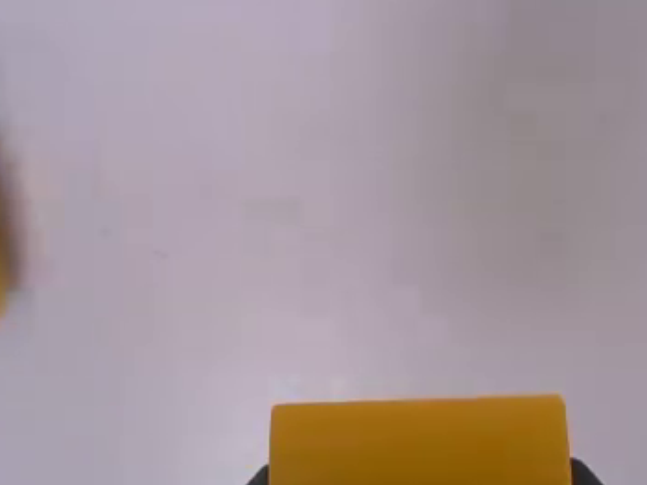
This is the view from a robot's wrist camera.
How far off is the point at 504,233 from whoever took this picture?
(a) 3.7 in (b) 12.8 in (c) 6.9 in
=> (c) 6.9 in
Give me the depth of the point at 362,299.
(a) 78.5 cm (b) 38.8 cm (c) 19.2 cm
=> (c) 19.2 cm
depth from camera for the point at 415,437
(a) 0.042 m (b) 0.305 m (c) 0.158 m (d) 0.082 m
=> (d) 0.082 m
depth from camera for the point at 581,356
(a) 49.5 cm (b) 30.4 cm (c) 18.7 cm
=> (c) 18.7 cm
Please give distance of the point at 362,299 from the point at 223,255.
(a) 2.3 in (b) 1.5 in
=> (b) 1.5 in
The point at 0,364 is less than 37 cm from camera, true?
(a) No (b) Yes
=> (b) Yes
